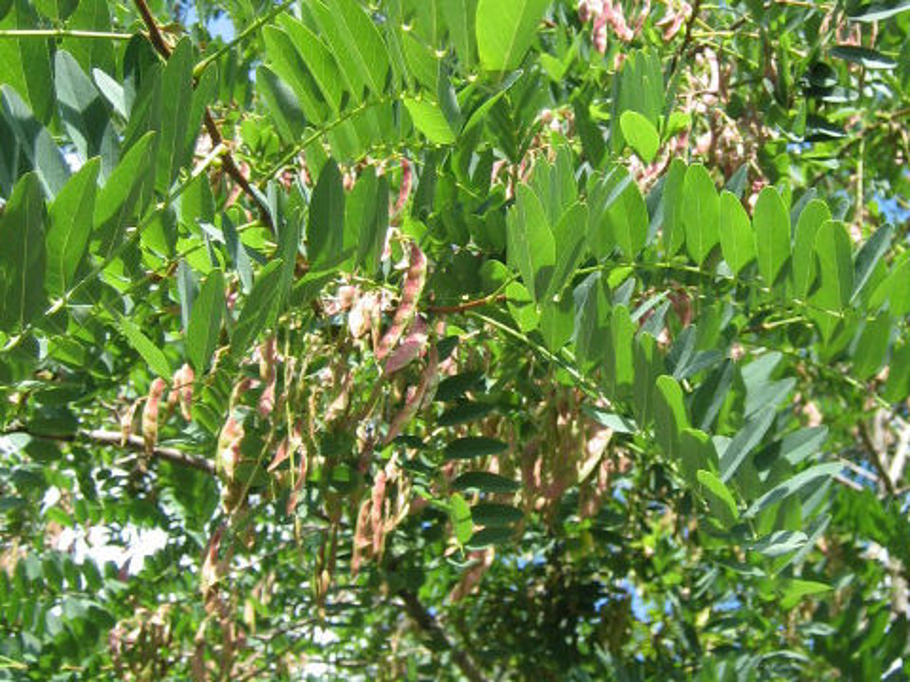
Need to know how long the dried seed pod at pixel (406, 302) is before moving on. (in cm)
4.2cm
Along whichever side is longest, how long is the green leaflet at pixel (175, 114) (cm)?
5.0cm
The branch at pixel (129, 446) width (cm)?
0.7cm
